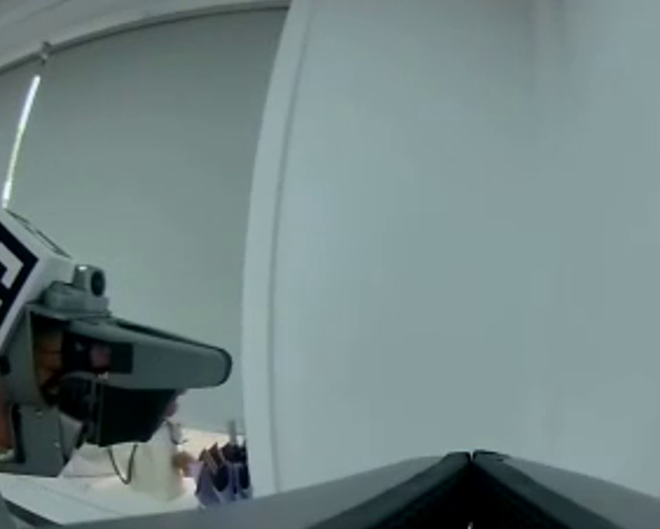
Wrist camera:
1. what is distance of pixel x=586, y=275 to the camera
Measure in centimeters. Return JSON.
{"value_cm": 80.7}
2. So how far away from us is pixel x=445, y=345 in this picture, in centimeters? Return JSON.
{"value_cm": 111.8}
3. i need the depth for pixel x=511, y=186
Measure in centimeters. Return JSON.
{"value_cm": 112.7}
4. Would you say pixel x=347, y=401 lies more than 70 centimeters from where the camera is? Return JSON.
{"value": true}
